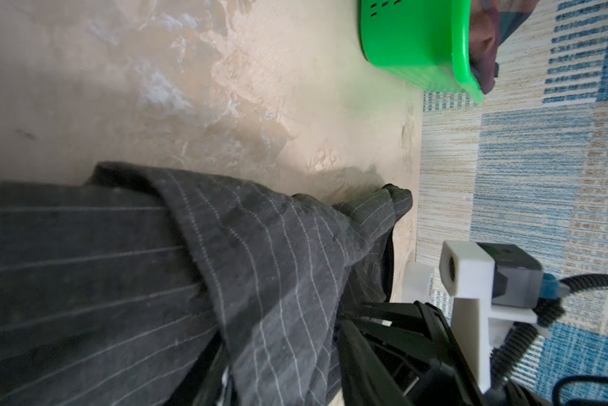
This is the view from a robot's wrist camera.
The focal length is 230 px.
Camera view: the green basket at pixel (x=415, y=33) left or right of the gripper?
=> Right.
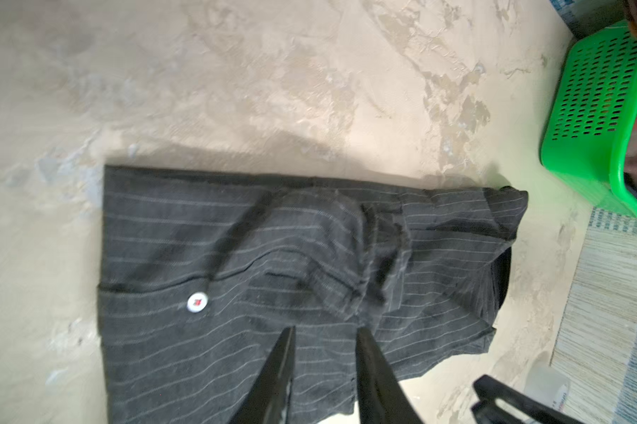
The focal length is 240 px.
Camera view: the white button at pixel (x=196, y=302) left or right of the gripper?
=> Left.
